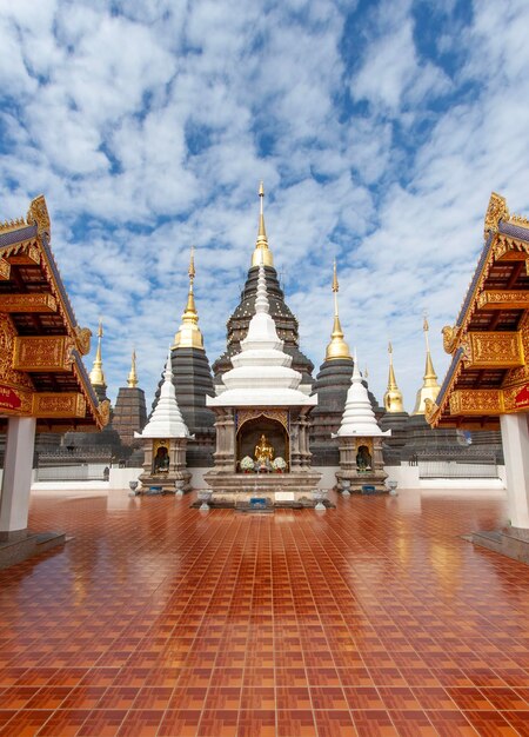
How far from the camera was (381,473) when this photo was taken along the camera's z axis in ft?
64.1

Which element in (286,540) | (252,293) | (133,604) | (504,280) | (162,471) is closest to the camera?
(133,604)

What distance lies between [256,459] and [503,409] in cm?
977

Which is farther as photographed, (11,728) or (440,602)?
(440,602)

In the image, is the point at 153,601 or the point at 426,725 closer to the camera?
the point at 426,725

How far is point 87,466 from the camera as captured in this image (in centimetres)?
2412

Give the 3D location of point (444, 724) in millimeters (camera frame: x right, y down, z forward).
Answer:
(1315, 2591, 3238)

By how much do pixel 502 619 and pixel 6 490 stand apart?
8381 mm

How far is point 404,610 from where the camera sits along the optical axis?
5457 mm

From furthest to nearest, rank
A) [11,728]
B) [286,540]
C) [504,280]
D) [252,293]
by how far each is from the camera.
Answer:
[252,293] → [286,540] → [504,280] → [11,728]

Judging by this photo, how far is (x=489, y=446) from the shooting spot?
27.9m

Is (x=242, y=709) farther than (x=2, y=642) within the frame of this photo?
No

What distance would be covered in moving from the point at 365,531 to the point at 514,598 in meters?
4.84

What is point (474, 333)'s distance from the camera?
816 centimetres

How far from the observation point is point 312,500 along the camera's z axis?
47.4 ft

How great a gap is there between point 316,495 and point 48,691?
438 inches

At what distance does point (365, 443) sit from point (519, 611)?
14.9m

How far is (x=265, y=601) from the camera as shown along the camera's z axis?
584 centimetres

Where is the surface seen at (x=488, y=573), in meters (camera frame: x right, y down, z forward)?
(3.52, 3.22, 6.98)

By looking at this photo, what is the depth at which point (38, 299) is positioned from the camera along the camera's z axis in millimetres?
7469

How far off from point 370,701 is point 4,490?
766 cm

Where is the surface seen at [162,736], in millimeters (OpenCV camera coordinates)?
(-714, 2578, 3119)

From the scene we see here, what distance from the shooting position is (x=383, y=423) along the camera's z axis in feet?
112
